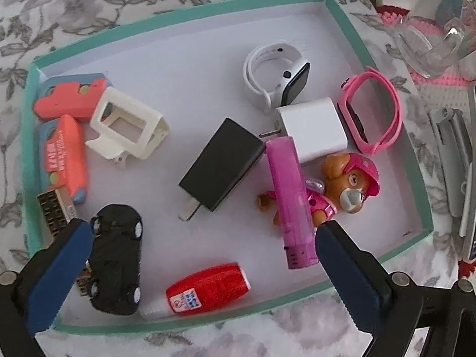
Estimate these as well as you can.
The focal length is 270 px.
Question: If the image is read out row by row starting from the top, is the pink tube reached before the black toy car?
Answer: Yes.

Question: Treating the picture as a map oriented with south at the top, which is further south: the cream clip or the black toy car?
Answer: The cream clip.

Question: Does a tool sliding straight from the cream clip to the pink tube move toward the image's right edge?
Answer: Yes.

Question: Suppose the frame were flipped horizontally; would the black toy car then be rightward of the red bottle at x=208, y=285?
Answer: Yes.

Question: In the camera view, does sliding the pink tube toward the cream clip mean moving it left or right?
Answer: Left.

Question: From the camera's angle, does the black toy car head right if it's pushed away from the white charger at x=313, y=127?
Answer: No.

